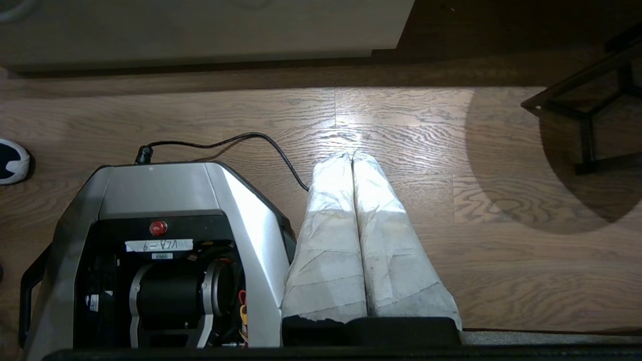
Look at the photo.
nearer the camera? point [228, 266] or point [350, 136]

point [228, 266]

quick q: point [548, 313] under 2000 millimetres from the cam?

yes

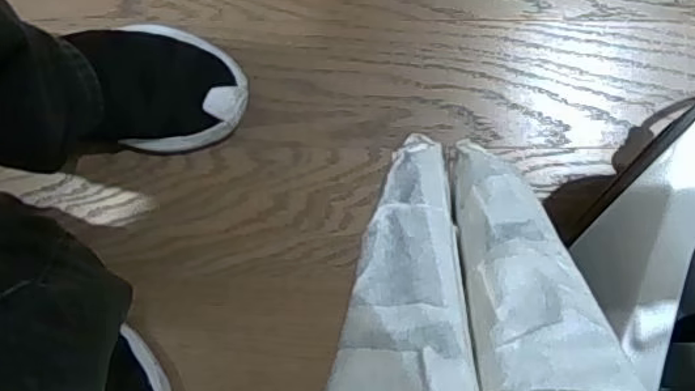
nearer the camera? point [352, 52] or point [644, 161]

point [644, 161]

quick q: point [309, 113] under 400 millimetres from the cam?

no

